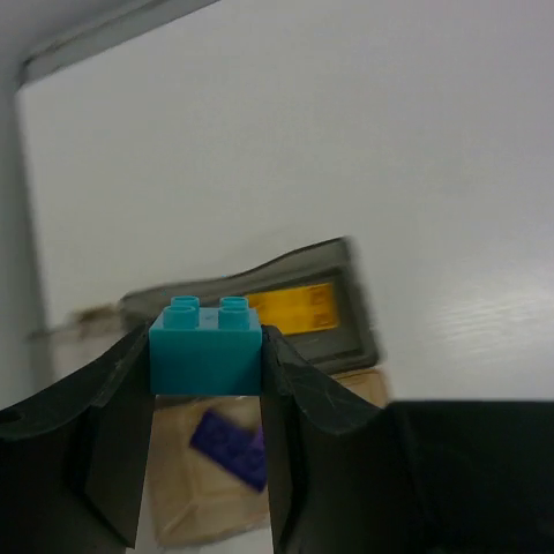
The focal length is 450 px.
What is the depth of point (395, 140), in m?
0.341
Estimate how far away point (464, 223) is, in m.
0.318
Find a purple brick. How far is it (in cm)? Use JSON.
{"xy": [233, 447], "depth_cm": 32.2}
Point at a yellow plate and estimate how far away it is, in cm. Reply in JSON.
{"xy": [297, 311], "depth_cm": 32.1}
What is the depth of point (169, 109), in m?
0.402
